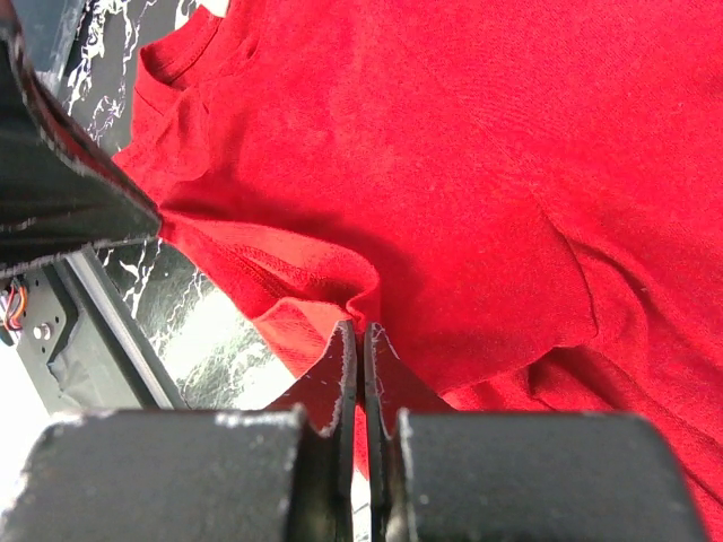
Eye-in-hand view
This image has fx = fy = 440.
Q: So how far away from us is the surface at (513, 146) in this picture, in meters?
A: 0.160 m
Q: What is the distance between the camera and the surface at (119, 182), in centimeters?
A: 19.0 cm
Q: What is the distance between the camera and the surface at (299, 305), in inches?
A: 8.0 in
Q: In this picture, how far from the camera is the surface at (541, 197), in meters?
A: 0.157 m
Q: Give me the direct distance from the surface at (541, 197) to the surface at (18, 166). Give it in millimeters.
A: 184 mm
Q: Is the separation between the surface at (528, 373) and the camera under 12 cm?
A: Nope
